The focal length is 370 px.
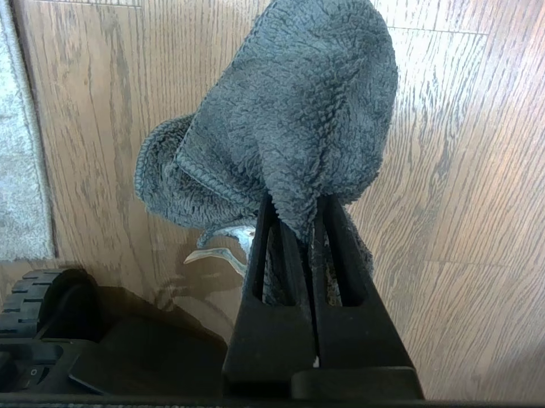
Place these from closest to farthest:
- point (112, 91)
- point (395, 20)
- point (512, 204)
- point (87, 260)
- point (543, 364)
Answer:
point (395, 20)
point (112, 91)
point (512, 204)
point (87, 260)
point (543, 364)

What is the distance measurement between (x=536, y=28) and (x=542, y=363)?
508mm

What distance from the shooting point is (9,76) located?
16.31 inches

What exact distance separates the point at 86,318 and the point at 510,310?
620mm

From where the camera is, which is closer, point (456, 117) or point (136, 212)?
point (456, 117)

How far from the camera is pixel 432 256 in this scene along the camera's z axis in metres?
0.509

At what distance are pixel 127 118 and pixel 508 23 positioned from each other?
44.2cm

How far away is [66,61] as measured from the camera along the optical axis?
418 millimetres

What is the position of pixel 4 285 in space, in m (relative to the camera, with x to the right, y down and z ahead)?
(-0.412, 0.125, 0.555)

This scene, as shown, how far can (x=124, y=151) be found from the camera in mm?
461

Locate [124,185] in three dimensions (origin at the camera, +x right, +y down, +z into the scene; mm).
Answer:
(-196, -26, 480)

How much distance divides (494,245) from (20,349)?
1.917 ft

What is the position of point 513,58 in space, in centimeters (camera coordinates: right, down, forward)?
(26.7, -16.2, 40.6)

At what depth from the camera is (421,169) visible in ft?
1.502

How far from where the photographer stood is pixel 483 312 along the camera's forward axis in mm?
550

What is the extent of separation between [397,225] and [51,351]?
0.426 meters

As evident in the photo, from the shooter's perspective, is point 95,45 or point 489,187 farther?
point 489,187

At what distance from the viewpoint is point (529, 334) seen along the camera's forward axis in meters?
0.564

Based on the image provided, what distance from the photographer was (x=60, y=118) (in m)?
0.445

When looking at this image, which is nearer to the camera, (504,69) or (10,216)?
(504,69)

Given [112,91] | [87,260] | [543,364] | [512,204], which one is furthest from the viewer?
[543,364]

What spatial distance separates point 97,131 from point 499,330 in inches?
25.34

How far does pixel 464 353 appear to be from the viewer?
22.94 inches
